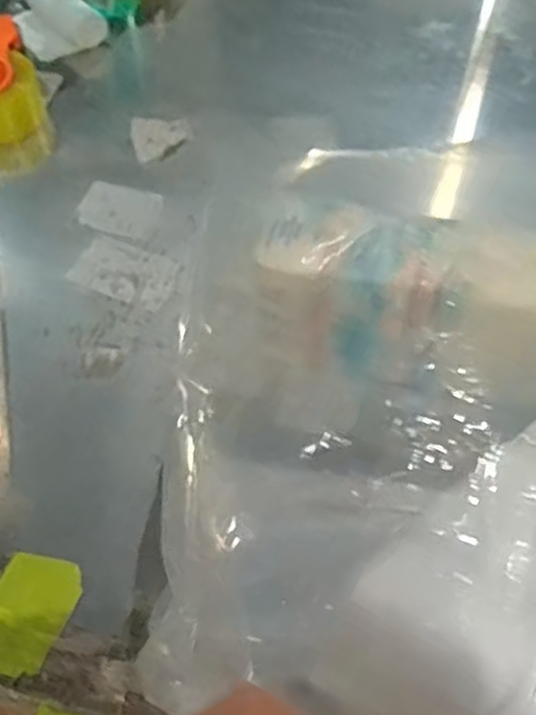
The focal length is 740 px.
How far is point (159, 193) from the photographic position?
0.939 m

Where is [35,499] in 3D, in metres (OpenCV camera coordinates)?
(-0.220, 0.136, 0.688)

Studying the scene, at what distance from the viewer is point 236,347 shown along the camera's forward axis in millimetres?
774

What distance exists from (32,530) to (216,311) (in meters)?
0.273

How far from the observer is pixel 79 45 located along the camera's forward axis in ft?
3.809

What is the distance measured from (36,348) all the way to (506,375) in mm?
477

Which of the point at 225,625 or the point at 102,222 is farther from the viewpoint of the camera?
the point at 102,222

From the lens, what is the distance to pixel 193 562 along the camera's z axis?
0.568 meters

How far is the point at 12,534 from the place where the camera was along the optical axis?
2.161 ft

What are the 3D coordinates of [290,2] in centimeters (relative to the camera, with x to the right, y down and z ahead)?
(3.3, -51.7, 120.6)

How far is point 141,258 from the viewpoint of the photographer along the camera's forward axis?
2.869 ft

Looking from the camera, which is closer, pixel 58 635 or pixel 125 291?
pixel 58 635

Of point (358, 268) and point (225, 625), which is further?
point (358, 268)

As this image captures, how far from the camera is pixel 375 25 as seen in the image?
46.53 inches

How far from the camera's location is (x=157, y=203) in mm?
932

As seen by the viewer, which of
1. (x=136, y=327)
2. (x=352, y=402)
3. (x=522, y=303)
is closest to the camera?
(x=522, y=303)

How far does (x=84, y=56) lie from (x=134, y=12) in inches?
3.93

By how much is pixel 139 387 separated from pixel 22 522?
6.96 inches

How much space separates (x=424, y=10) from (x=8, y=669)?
109.5cm

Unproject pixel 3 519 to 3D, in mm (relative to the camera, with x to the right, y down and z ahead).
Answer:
(-245, 152, 673)

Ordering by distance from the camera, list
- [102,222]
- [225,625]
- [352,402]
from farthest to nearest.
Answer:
[102,222] > [352,402] > [225,625]

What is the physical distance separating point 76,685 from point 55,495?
0.607ft

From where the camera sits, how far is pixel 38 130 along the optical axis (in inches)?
40.78
